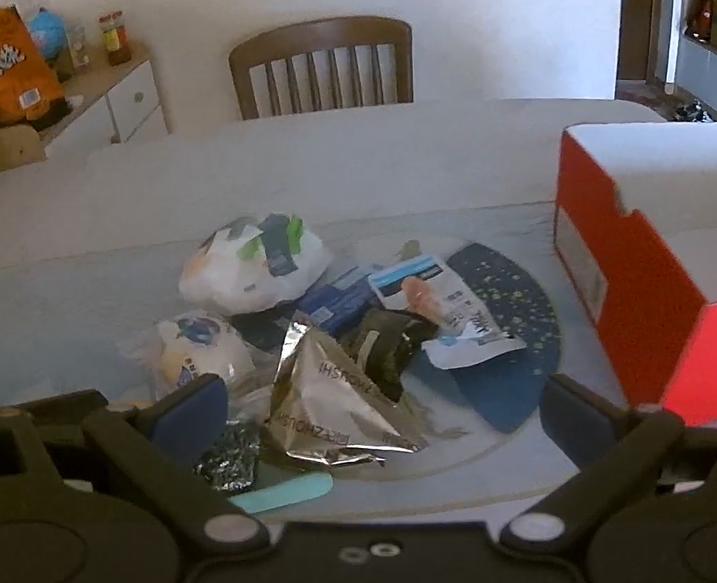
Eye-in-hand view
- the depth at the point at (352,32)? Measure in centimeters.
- around 116.1 cm
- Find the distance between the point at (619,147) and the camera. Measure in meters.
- around 0.364 m
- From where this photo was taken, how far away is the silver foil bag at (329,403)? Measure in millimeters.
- around 270 mm
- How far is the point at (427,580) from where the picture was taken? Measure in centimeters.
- around 5.0 cm
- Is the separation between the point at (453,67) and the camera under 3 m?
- yes
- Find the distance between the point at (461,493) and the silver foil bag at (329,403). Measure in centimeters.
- around 8.9 cm
